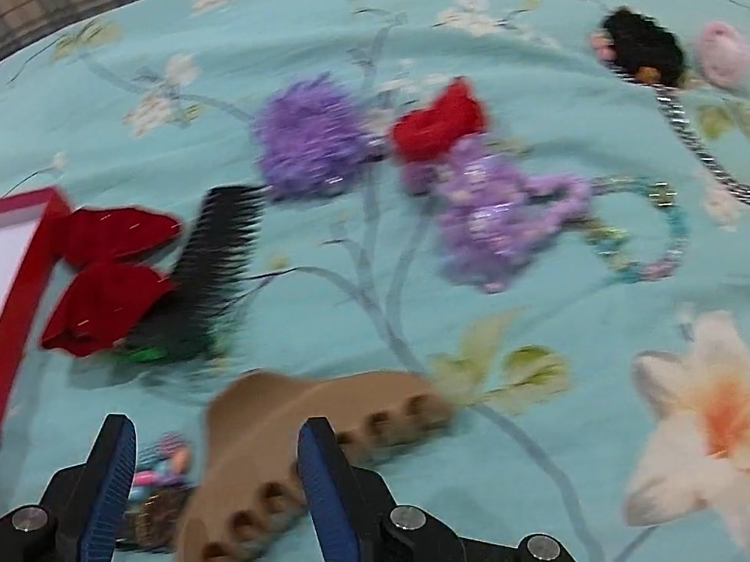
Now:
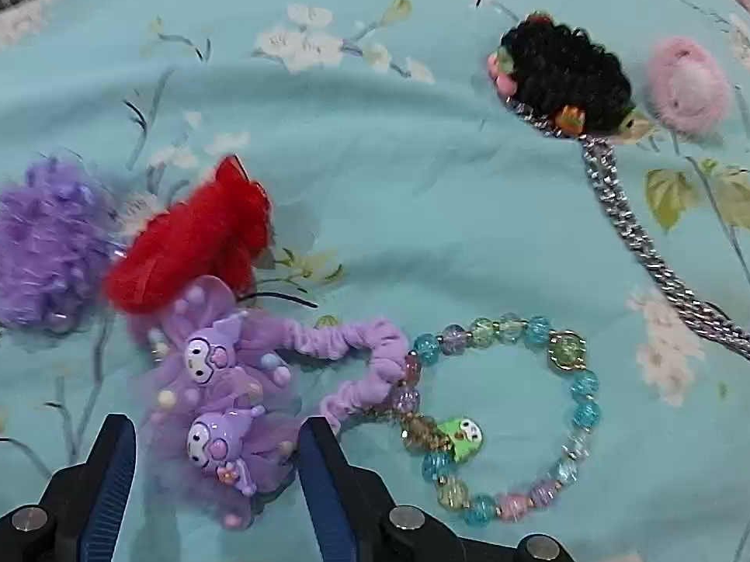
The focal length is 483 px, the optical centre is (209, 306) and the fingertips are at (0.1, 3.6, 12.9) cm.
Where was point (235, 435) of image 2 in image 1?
[502, 219]
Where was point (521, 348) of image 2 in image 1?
[634, 194]
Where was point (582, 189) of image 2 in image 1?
[658, 115]
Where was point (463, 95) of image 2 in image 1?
[579, 58]
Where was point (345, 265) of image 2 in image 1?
[532, 146]
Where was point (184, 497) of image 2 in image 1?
[463, 269]
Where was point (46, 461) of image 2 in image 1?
[344, 274]
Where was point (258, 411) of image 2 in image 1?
[512, 209]
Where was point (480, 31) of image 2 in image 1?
[585, 18]
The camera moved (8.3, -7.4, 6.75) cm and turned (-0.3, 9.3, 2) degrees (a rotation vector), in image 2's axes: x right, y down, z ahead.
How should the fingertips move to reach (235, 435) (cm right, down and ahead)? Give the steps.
Match in image 1: (502, 219)
Lens distortion: too large to triangulate
Depth by eye ≈ 11.9 cm
Right of the camera = (x - centre x) * depth / focal length = (235 - 209) * 11.9 / 483 = 0.6 cm
Down from the camera = (y - centre y) * depth / focal length = (435 - 306) * 11.9 / 483 = 3.2 cm
Offset = (right, down, depth) - fingertips = (0.6, 3.2, 11.9) - (0.1, 3.6, 12.9) = (0.5, -0.4, -1.0) cm
Between the fingers? yes
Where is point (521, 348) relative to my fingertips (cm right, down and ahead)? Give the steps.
Match in image 1: (634, 194)
Lens distortion: too large to triangulate
Depth by eye ≈ 11.9 cm
Right of the camera ≈ 9.1 cm
Down from the camera ≈ 1.2 cm
Offset = (right, down, depth) - fingertips = (9.1, 1.2, 11.9) - (0.1, 3.6, 12.9) = (9.0, -2.4, -1.0) cm
Between the fingers? no
